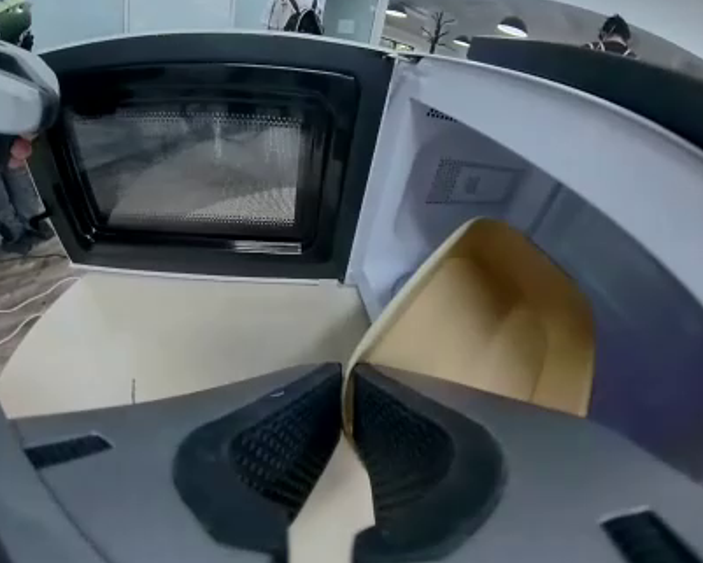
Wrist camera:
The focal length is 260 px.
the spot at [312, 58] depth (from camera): 5.6 in
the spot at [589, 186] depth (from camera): 2.6 in
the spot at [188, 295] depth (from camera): 10.9 in
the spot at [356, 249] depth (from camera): 11.1 in
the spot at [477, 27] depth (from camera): 107.7 in
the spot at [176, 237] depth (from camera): 10.0 in
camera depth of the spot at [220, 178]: 8.6 in
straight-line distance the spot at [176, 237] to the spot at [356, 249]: 7.8 in
